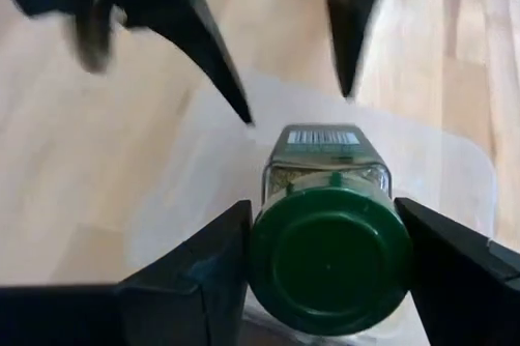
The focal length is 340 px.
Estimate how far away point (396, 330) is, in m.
0.24
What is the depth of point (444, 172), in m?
0.30
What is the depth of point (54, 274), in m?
0.24
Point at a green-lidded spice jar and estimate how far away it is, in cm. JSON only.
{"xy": [328, 244], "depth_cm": 8.3}
